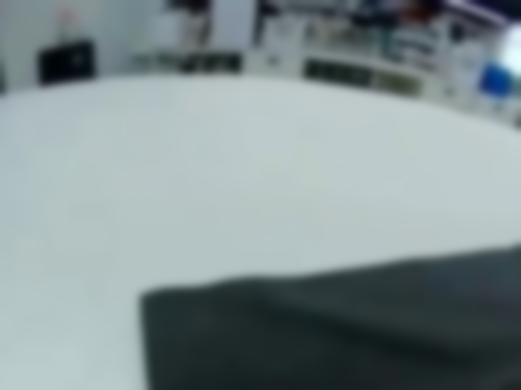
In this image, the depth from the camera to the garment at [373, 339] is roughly 163 millimetres.
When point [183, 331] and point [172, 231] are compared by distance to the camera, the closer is point [183, 331].
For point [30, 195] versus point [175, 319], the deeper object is point [30, 195].
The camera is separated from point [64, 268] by 203 millimetres.
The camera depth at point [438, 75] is 2269 millimetres.
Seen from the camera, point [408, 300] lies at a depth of 189 millimetres.
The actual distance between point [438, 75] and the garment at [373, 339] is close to 2641 millimetres.
